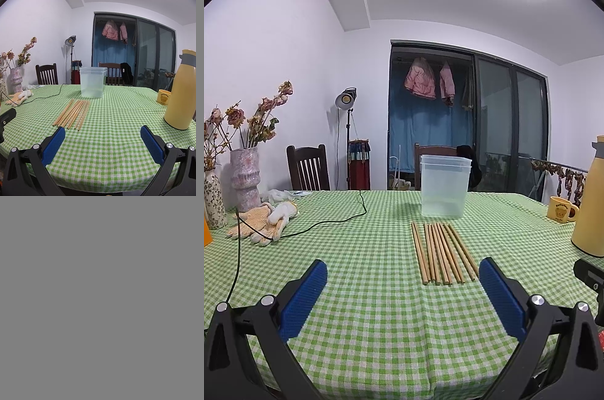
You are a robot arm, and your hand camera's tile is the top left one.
[INFO] camera depth of pixel (75, 83): 1.91 m
[INFO] pixel (129, 57) to pixel (96, 129) straight line: 3.25 m
[INFO] lens-to-pixel (62, 63) distance: 1.80 m
[INFO] larger camera distance pixel (179, 111) or pixel (128, 176): pixel (179, 111)
[INFO] larger camera distance pixel (96, 129) or pixel (129, 57): pixel (129, 57)
[INFO] pixel (143, 46) camera range: 1.86 m
